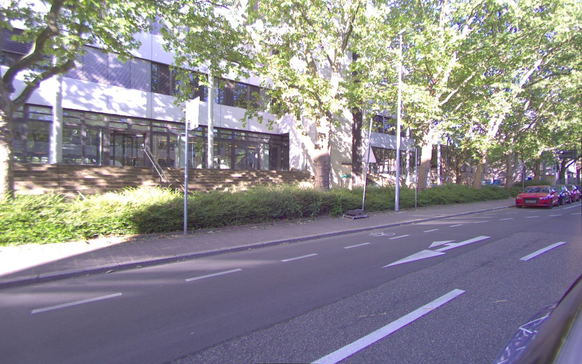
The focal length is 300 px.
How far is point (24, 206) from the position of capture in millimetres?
6486

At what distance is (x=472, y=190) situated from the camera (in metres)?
22.2

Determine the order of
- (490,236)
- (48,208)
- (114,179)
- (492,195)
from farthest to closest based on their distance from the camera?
(492,195) > (114,179) > (490,236) > (48,208)

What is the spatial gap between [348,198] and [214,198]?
19.2 ft

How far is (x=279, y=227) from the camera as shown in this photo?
9487 millimetres

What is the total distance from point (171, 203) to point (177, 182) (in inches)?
274

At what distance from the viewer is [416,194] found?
56.1 feet

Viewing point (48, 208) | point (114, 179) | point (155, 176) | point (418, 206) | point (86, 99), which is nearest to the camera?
point (48, 208)

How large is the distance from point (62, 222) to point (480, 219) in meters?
14.2

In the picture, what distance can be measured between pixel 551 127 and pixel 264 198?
37410mm

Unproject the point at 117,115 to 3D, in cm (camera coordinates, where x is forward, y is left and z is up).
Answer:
(1891, 1069, 380)

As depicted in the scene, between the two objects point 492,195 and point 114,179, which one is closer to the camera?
point 114,179

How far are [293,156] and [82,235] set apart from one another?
18879 millimetres

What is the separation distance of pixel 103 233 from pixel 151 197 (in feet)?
5.96

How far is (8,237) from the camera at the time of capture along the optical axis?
612 centimetres

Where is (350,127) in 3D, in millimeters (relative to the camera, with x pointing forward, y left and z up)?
(25191, -5332, 4121)

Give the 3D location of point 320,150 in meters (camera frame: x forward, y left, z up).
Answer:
(12.79, -1.41, 1.13)

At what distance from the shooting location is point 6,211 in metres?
6.29

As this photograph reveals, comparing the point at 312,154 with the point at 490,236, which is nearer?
the point at 490,236

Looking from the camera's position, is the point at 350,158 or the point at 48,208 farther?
the point at 350,158

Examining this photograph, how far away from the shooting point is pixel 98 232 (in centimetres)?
718

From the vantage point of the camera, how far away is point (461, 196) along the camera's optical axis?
65.0 feet

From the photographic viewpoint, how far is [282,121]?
1026 inches
